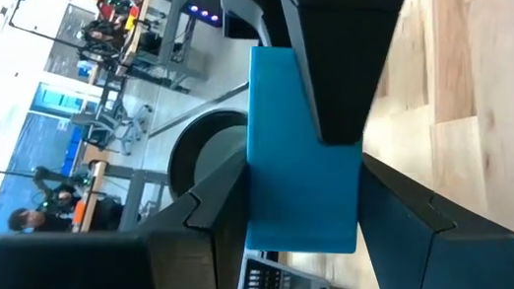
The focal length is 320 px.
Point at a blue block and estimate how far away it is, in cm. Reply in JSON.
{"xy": [305, 172], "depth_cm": 9.1}
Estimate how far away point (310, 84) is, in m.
0.08
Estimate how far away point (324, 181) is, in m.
0.09
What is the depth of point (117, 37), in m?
3.15
